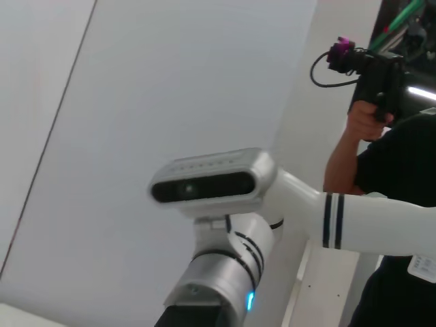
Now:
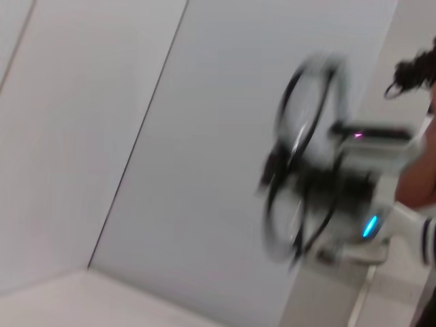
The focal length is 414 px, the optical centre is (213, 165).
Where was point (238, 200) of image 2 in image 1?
[161, 219]
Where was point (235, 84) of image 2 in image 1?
[153, 94]
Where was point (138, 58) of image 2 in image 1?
[40, 66]
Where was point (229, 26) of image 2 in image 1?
[145, 33]
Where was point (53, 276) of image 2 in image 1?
out of view
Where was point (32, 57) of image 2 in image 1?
out of view
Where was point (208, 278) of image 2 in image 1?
[130, 306]
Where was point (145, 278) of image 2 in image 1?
[58, 312]
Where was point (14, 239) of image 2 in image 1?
out of view
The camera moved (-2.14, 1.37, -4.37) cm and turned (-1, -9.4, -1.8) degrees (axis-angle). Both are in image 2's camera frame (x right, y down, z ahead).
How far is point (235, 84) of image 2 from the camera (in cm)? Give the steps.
In image 1: (153, 94)
Lens distortion: small
Without the rotation = (153, 94) rotated by (1, 9.4, 1.8) degrees = (224, 86)
Disparity in x = 224 - 235 = -11 px
Pixels from centre = 224 - 213 = 11 px
Depth = (focal length * move right - pixels from centre * move ahead) / disparity = (414 * (-2.14) - 11 * (-4.37)) / (-11) = (-885.96 - (-48.07)) / (-11) = -837.89 / (-11) = 76.2 cm
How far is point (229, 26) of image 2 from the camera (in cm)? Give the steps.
In image 1: (145, 33)
Lens distortion: small
Without the rotation = (145, 33) rotated by (1, 9.4, 1.8) degrees = (218, 26)
Disparity in x = 218 - 229 = -11 px
Pixels from centre = 218 - 213 = 5 px
Depth = (focal length * move right - pixels from centre * move ahead) / disparity = (414 * (-2.14) - 5 * (-4.37)) / (-11) = (-885.96 - (-21.85)) / (-11) = -864.11 / (-11) = 78.6 cm
